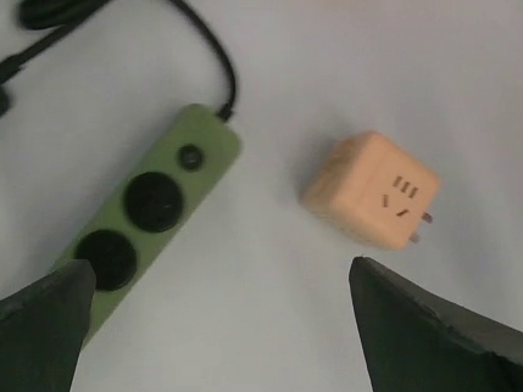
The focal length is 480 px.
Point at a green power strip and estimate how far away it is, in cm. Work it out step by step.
Pixel: (154, 201)
Edge pixels: (111, 193), (169, 240)
Apparent size = √((169 − 111)² + (240 − 193)²) = 75 px
Physical size ≈ 4.4 cm
Distance from the camera = focal length × physical size ÷ apparent size = 480 × 4.4 ÷ 75 = 28.2 cm
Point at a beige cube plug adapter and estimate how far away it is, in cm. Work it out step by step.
Pixel: (373, 191)
Edge pixels: (326, 160), (420, 220)
Apparent size = √((420 − 326)² + (220 − 160)²) = 112 px
Physical size ≈ 7.4 cm
Distance from the camera = focal length × physical size ÷ apparent size = 480 × 7.4 ÷ 112 = 31.7 cm
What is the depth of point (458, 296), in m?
0.360
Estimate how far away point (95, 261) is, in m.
0.282
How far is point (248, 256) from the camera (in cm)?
32.8
